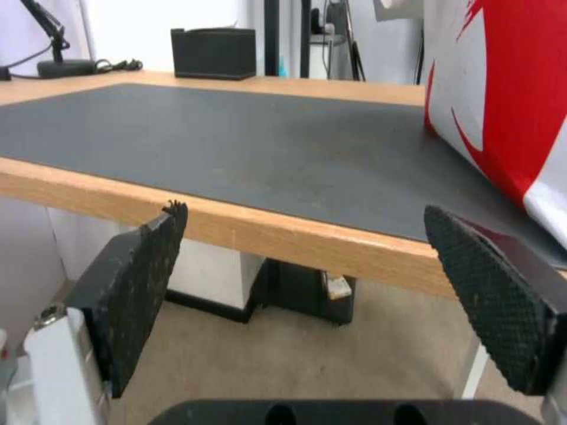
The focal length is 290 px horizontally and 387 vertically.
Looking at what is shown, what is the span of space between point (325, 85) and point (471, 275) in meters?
0.676

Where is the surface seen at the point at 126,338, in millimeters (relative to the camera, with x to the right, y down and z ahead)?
(-48, 28, 84)

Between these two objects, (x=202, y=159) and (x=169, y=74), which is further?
(x=169, y=74)

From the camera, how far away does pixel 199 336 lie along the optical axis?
1216 mm

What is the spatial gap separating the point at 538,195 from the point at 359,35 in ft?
9.836

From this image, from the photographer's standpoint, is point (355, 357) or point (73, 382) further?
point (355, 357)

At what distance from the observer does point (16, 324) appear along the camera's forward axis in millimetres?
1118

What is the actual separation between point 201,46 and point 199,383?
0.877m

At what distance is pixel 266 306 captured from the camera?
132.8 cm

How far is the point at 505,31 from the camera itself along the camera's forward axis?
0.700 feet

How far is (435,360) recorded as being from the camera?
1.124m

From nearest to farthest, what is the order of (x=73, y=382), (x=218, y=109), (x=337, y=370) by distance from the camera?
(x=73, y=382) < (x=218, y=109) < (x=337, y=370)

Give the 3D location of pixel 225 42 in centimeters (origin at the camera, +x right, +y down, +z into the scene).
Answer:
(-16.3, -34.1, 76.0)

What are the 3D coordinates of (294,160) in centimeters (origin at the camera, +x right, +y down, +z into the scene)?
(1.0, -4.6, 34.1)

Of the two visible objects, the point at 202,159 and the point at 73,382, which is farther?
the point at 202,159

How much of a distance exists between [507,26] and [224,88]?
0.579 m

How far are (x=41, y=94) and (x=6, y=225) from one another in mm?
699

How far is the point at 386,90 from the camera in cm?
67.8

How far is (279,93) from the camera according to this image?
63.5 centimetres

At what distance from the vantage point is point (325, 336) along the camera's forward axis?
1.207m

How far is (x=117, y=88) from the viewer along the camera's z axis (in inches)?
26.80

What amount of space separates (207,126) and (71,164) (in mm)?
180

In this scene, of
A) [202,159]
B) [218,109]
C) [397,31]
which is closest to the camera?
[202,159]
